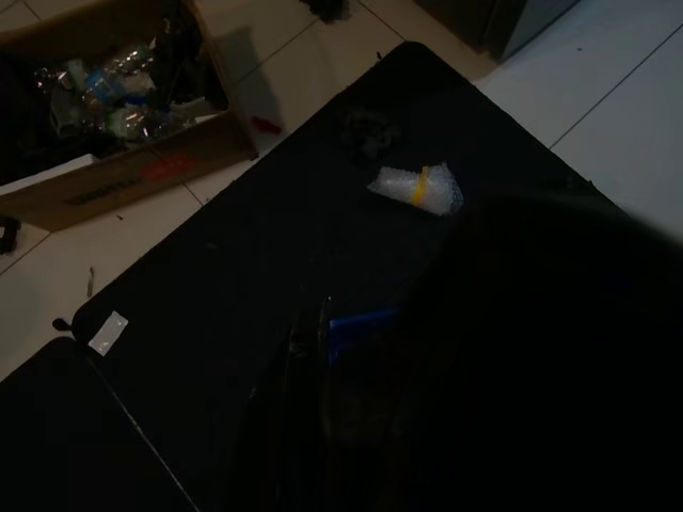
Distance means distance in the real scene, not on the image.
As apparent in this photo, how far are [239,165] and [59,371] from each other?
17.84 inches

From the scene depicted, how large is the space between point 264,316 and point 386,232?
0.245 meters

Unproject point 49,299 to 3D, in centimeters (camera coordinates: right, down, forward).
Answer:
(-50.1, 6.9, 73.2)

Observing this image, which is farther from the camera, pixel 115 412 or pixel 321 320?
pixel 115 412

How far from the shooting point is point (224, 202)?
0.753 meters

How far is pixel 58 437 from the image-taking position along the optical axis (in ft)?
2.219

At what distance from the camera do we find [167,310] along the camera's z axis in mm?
712

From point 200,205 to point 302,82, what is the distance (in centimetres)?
29.8

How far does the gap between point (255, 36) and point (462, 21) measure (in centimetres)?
39.2

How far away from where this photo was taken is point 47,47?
0.707m

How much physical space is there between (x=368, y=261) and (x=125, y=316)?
41.4cm

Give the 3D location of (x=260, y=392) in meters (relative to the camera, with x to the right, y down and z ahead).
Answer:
(-0.015, 0.025, 0.080)

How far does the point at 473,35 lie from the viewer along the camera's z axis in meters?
0.774

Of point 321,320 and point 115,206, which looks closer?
point 321,320

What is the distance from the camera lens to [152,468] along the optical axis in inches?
26.04

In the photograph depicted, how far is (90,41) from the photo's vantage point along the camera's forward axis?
0.723m

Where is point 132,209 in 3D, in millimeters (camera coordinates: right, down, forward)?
(-372, -87, 763)

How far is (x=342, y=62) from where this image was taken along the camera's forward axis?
81.4cm

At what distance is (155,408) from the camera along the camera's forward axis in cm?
67.9

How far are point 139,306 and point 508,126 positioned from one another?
708 mm
